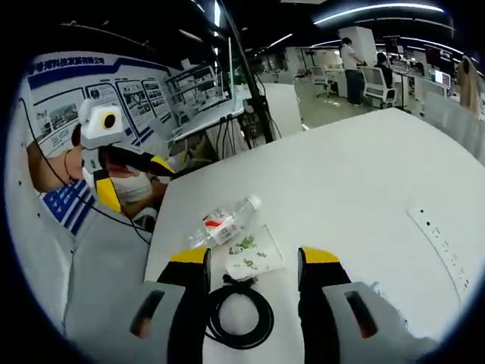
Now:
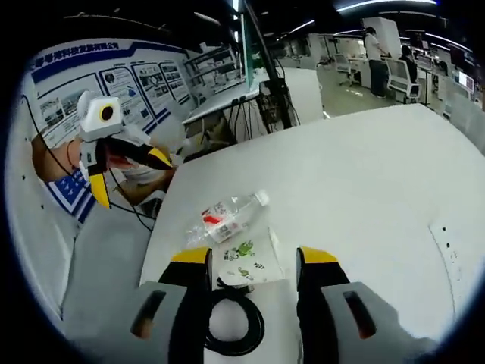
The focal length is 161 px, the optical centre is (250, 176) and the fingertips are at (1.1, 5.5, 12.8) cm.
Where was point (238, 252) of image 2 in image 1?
[241, 246]
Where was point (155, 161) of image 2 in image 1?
[158, 168]
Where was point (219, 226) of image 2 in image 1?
[220, 228]
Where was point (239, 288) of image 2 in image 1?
[243, 281]
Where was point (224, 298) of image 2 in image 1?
[233, 292]
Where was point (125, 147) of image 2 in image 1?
[126, 155]
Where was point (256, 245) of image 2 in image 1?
[256, 239]
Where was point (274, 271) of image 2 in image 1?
[275, 258]
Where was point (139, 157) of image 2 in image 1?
[141, 165]
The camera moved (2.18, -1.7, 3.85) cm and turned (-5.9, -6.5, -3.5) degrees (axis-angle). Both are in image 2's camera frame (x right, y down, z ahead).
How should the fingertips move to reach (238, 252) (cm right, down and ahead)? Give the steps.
Same point in image 1: (241, 246)
Lens distortion: small
With the camera's turn undone = (241, 246) rotated by (5.9, 6.5, 3.5) degrees = (256, 227)
Shift in y = 227 - 252 = -25 px
Pixels from centre = 227 - 176 = 51 px
Depth = (focal length * move down - pixels from centre * move ahead) / shift = (161 * (-1.7) - 51 * 3.85) / (-25) = (-273.7 - 196.35) / (-25) = -470.05 / (-25) = 18.8 cm
Right of the camera ~ -1.6 cm
Down from the camera ~ 9.7 cm
Offset = (right, down, depth) - fingertips = (-1.6, 9.7, 18.8) - (1.1, 5.5, 12.8) = (-2.7, 4.2, 6.0) cm
Would the fingertips close on that exact spot? no
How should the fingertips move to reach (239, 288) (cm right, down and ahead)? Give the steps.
Same point in image 1: (243, 281)
Lens distortion: too large to triangulate
Depth by eye ~ 17.9 cm
Right of the camera ~ -1.6 cm
Down from the camera ~ 15.4 cm
Offset = (right, down, depth) - fingertips = (-1.6, 15.4, 17.9) - (1.1, 5.5, 12.8) = (-2.7, 9.9, 5.1) cm
Would the fingertips close on that exact spot? no
